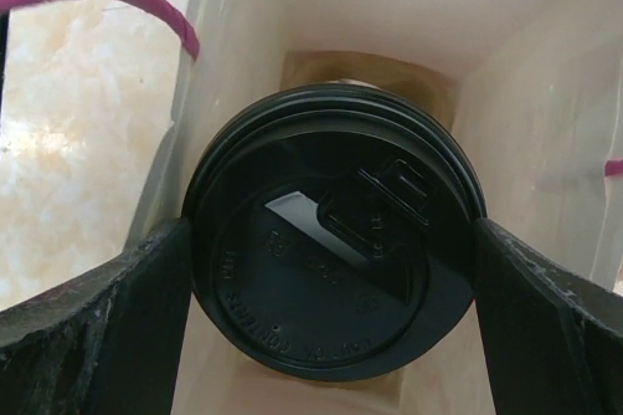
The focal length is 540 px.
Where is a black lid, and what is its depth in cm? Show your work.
Location: (333, 198)
Opposite edges: (311, 378), (350, 86)
Apparent size = √((350 − 311)² + (378 − 86)²) = 295 px
Real size ≈ 7.9 cm
Depth = focal length × real size / apparent size = 540 × 7.9 / 295 = 14.5 cm
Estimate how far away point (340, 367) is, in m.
0.145
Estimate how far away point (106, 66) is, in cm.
34.7
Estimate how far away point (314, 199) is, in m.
0.137
